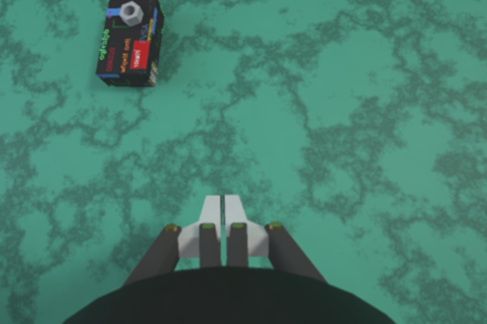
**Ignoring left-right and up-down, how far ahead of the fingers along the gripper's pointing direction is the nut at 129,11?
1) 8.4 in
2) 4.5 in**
2)

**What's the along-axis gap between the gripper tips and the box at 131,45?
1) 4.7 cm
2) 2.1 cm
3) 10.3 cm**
3)

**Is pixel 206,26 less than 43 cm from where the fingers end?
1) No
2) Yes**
2)

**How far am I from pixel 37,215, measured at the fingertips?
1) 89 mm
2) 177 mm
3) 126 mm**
2)

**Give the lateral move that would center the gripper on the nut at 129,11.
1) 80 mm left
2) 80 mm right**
1)

